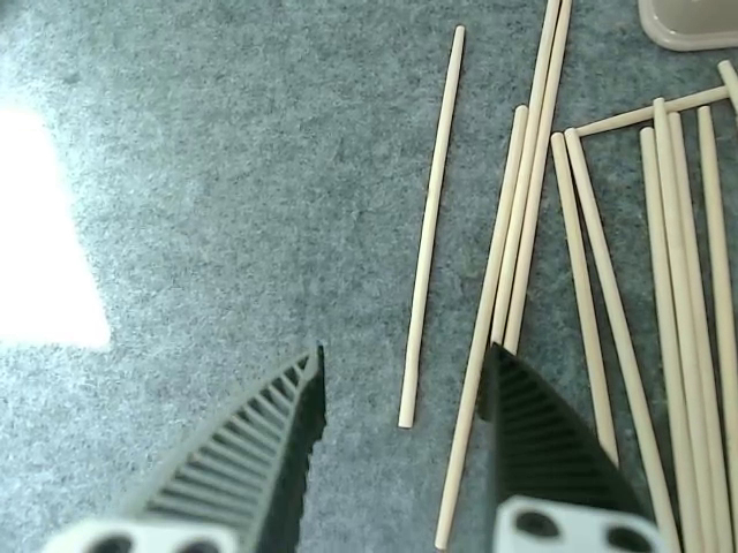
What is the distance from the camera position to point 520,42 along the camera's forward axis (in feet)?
0.83

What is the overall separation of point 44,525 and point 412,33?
290mm

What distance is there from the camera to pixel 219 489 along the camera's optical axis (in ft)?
0.27

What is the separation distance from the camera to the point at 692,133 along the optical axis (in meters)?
0.23

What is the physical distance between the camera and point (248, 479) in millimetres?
85

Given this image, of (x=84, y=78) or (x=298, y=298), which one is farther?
(x=84, y=78)

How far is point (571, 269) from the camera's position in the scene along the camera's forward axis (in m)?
0.22

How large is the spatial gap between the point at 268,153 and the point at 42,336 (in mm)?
142

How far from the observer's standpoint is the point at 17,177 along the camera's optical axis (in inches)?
11.07

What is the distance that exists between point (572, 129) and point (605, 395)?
0.382ft

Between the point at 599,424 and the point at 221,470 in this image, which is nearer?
the point at 221,470

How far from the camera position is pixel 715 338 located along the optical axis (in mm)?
208

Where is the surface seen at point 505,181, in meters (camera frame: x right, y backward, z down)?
(0.062, -0.234, -0.043)

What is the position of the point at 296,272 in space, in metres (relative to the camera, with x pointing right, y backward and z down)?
(-0.033, -0.243, -0.002)

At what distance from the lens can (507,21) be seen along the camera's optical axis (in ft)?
0.85

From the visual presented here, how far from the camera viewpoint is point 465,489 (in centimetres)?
20.9

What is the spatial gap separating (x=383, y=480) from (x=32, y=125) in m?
0.27

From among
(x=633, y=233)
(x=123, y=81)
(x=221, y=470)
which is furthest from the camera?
(x=123, y=81)

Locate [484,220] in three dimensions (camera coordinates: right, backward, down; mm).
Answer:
(53, -235, -25)

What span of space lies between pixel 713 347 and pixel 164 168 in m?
0.26

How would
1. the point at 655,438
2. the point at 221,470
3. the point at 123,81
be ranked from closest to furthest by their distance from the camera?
the point at 221,470, the point at 655,438, the point at 123,81

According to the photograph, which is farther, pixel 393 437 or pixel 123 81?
pixel 123 81
